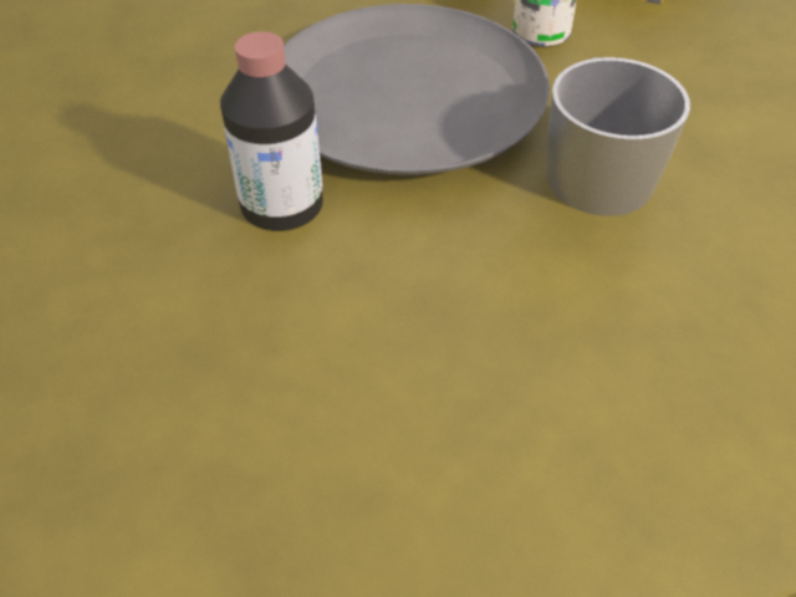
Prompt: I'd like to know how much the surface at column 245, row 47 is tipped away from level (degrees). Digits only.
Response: 1

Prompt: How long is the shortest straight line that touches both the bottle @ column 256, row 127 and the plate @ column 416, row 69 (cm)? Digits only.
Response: 1

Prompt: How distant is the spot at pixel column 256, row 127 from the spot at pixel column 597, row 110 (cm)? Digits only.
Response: 27

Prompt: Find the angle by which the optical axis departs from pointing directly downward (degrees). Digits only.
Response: 40

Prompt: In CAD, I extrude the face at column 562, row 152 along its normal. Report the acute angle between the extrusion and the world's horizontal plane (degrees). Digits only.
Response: 5

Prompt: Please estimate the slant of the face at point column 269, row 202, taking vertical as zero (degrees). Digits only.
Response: 0

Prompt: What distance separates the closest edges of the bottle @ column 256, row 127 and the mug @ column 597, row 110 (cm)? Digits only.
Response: 16

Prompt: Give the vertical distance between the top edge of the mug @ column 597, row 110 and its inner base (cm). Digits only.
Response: 7

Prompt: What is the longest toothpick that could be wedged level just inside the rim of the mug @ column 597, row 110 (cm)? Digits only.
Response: 9

